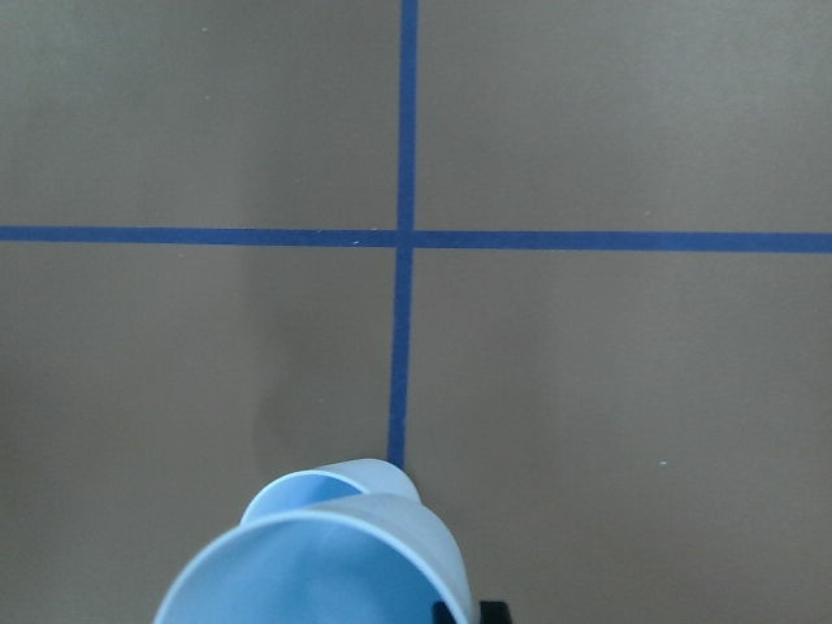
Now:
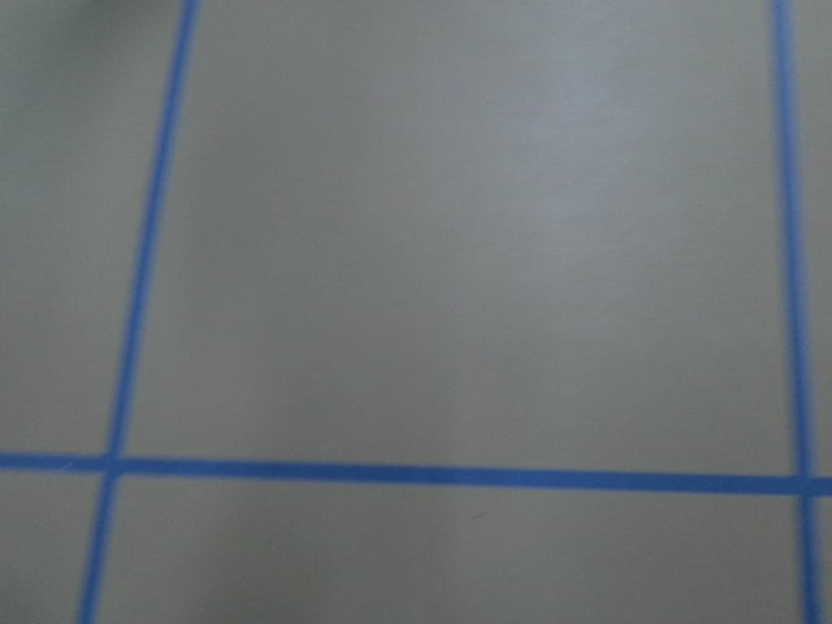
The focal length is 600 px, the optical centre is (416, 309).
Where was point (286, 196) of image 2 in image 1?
out of view
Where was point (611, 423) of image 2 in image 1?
out of view
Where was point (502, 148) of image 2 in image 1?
out of view
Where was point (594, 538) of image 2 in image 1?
out of view
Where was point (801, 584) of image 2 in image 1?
out of view
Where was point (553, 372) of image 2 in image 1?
out of view
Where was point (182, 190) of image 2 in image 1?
out of view
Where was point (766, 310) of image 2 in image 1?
out of view
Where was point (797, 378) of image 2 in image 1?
out of view
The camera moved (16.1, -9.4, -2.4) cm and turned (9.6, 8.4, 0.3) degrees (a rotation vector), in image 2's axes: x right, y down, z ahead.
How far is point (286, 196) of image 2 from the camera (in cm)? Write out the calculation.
Same point in image 1: out of view, so can't triangulate
Depth ≈ 38.5 cm
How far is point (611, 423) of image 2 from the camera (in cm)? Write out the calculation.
Same point in image 1: out of view, so can't triangulate
Depth ≈ 34.4 cm
